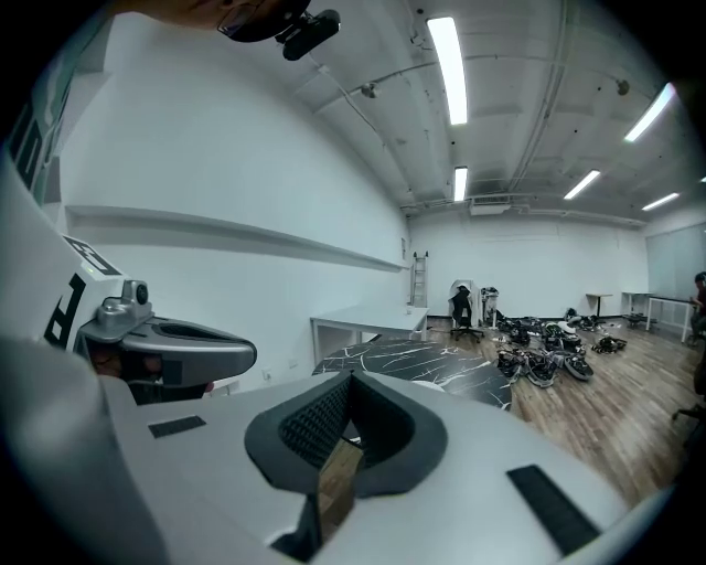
Question: When you look at this photo, can you tell me which of the two, pixel 317,196 or the table @ 431,363, is positioned farther away from the camera that took it?
Answer: Pixel 317,196

Question: Does pixel 413,316 fall at a range of less than 200 cm from the camera?
Answer: Yep

Question: Which has the larger depth value, pixel 352,235 or pixel 453,358?
Answer: Pixel 352,235

Question: Looking at this photo, what's the depth of pixel 237,185? Roughly is fine.
Answer: 84 cm

